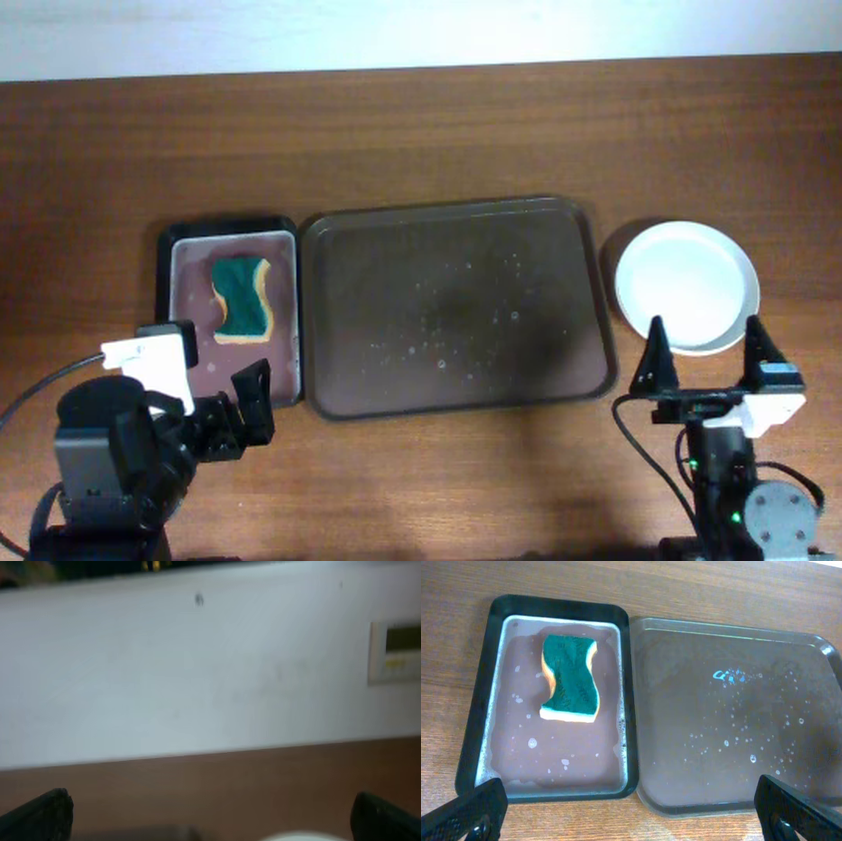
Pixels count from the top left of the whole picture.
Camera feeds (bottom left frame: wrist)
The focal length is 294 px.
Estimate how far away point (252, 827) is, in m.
0.44
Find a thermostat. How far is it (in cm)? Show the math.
Pixel: (407, 647)
Edge pixels: (403, 620), (403, 680)
Size in pixels = 680 - 620 = 60 px
Real size ≈ 12.6 cm
Depth = focal length × real size / size in pixels = 294 × 12.6 / 60 = 61.7 cm
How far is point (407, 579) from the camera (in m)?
0.57
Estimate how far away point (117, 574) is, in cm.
58.7
